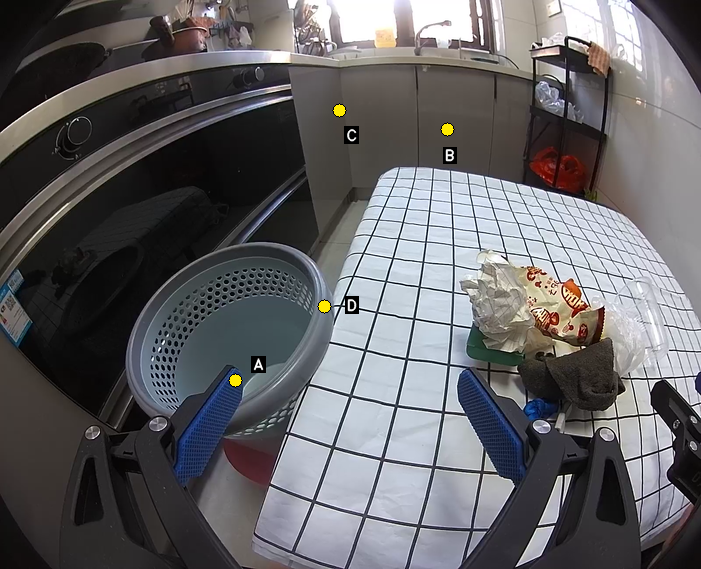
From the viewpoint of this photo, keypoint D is 26.0 cm away.
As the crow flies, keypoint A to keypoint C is 127.2 cm.
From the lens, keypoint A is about 10.0 cm away.
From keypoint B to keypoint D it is 116.2 cm.
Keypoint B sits 100.3 cm from the camera.
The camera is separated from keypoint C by 102.3 cm.
